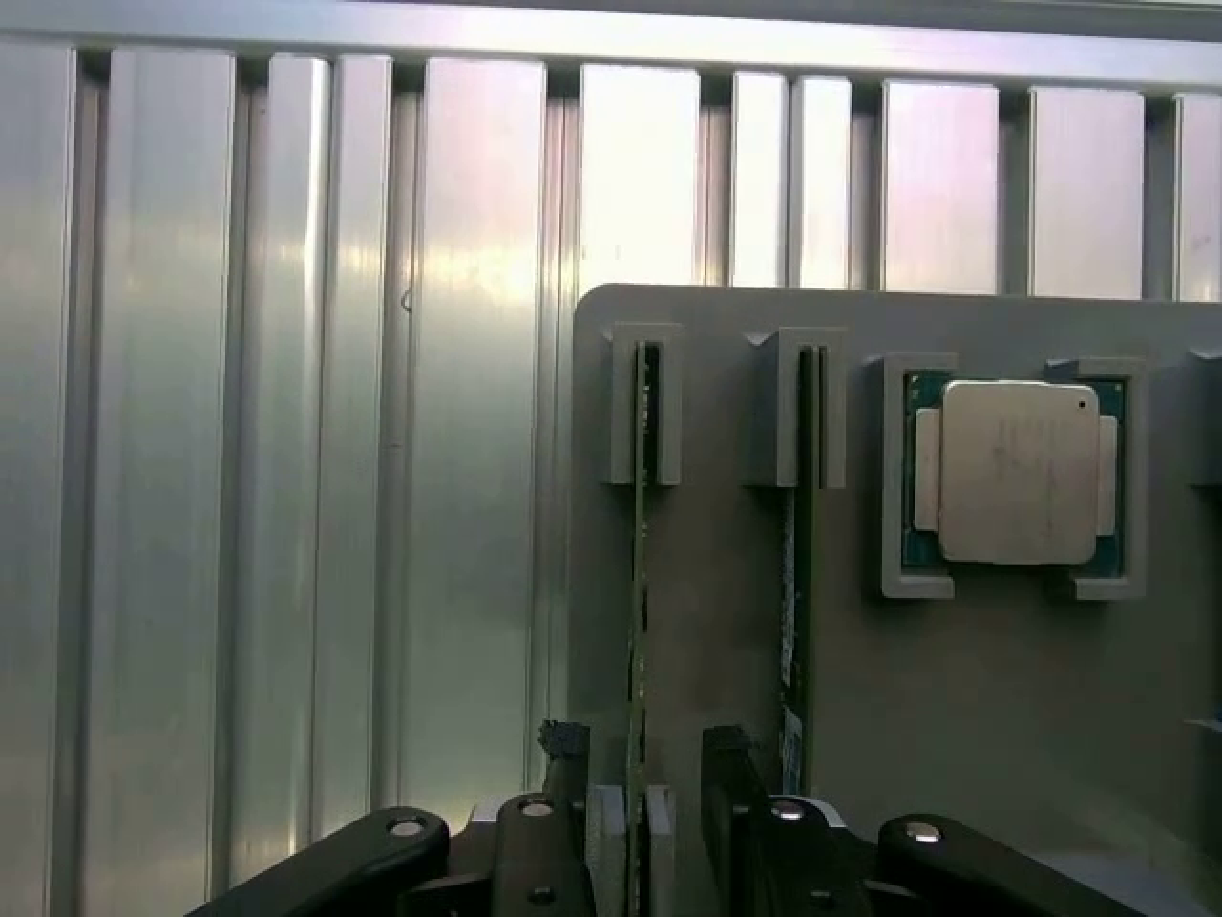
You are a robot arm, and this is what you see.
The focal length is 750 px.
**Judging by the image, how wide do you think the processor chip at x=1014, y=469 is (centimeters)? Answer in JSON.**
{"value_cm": 5.2}

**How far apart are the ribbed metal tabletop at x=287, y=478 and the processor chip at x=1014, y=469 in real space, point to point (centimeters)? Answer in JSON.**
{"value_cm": 17.7}

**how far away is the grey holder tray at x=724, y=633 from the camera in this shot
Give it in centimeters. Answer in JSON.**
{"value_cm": 18.5}

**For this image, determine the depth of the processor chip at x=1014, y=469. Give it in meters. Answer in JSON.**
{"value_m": 0.175}

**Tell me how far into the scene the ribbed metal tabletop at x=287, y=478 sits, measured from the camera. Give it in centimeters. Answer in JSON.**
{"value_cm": 19.1}

